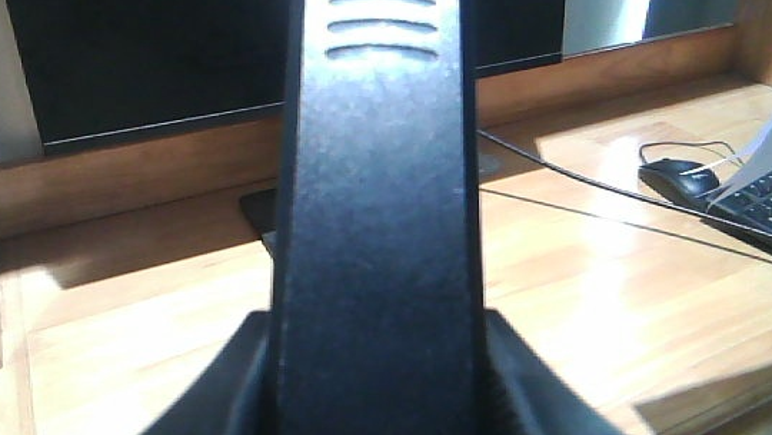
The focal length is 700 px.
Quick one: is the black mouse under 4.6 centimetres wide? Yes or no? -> No
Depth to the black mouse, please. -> Looks like 79.0 centimetres.
